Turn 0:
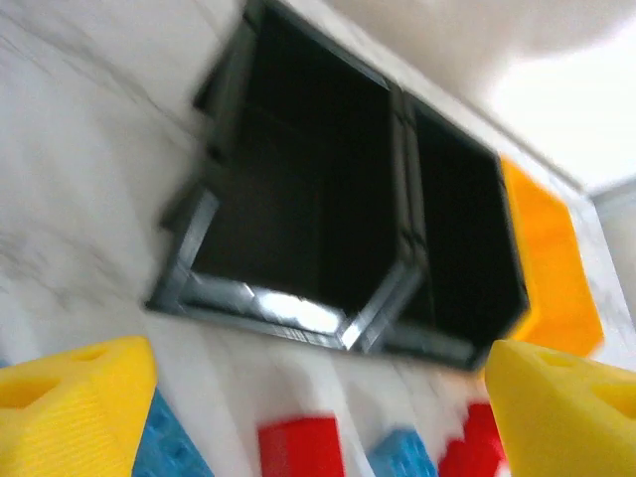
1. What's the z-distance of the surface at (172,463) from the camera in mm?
161
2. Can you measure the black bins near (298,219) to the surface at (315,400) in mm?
120
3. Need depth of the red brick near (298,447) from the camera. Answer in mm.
188
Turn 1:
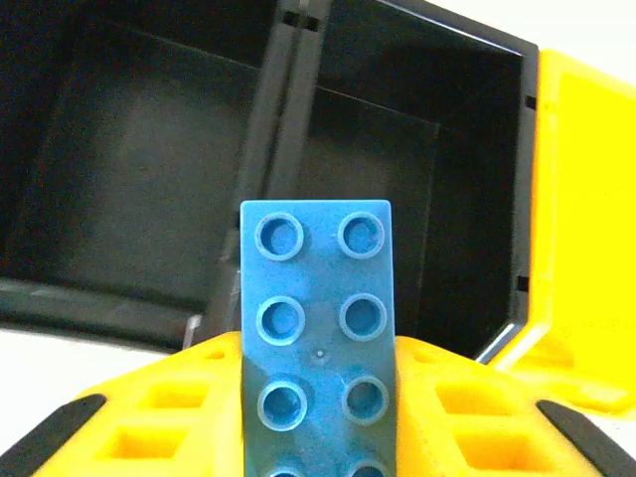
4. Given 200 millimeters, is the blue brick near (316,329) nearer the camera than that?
Yes.
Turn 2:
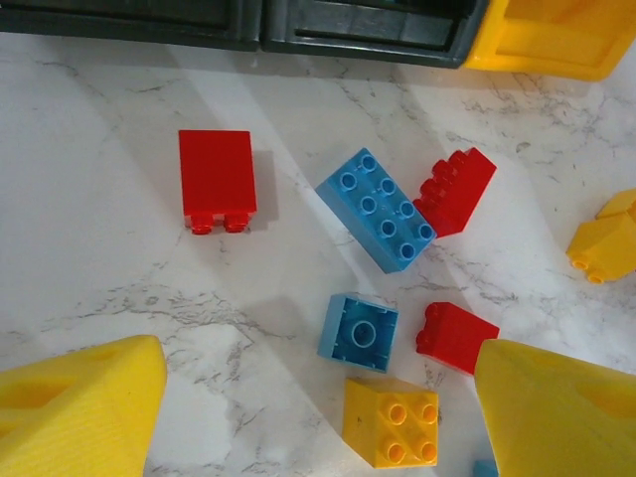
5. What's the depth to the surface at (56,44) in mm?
188
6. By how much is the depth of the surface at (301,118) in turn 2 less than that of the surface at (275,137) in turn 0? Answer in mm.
70
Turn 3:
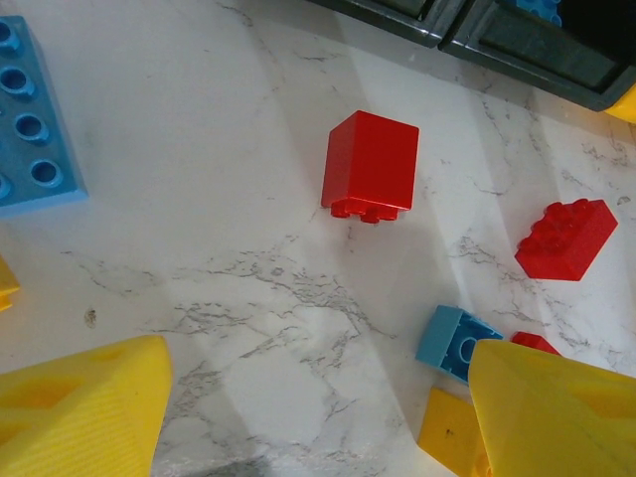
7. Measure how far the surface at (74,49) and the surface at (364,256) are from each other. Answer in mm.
156
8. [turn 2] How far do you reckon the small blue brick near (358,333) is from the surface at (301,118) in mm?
123
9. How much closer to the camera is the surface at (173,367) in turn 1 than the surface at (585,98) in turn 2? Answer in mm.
225
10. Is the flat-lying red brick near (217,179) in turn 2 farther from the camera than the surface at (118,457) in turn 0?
Yes.
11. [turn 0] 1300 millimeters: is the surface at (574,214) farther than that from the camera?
No.
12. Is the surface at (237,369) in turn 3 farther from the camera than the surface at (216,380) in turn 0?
No.
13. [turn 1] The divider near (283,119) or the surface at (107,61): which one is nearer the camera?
divider near (283,119)
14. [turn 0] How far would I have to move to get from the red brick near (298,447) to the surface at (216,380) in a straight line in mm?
55
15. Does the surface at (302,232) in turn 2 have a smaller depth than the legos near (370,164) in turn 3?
No.
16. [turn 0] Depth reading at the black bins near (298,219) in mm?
277
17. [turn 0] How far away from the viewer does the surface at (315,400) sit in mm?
237
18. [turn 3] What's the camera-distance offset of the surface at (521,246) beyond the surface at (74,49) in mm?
79
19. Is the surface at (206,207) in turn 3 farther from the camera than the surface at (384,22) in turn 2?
No.
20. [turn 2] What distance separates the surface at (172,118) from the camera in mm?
200
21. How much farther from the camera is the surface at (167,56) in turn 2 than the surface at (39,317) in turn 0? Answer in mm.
34
